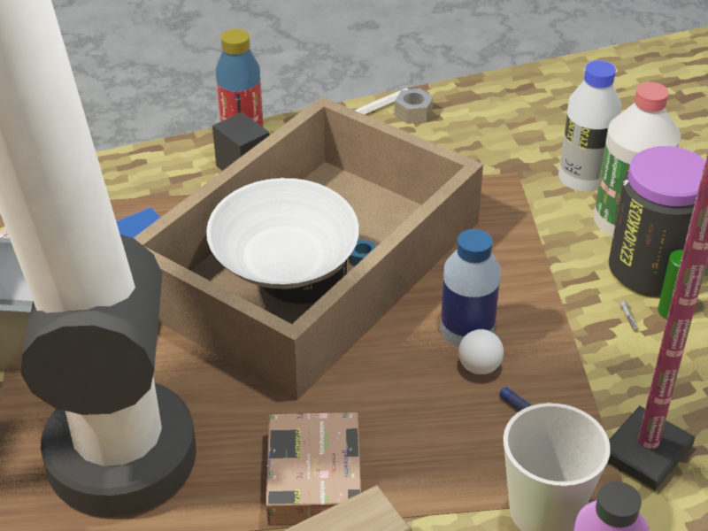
the depth at the nut at <413, 105>? (Unit: cm) around 135.7 centimetres
Which lies at the greater depth: the box at <311, 465> or the bottle at <588, 126>? the bottle
Kindly provide the distance between the box at <311, 465> and the bottle at <588, 126>. (Unit: cm) around 47.8 centimetres
Where along the depth axis is the spot at <629, 83>, counting from the camera? (Unit: cm) around 142.7 centimetres
Tell me the distance between the camera and the jar at <653, 215>. (Unit: cm) around 108.8 centimetres
Distance of the spot at <314, 326> relative to the spot at <13, 100>? (Unit: cm) around 37.7 centimetres
depth of the spot at <645, 273>
(Unit: cm) around 113.3 centimetres
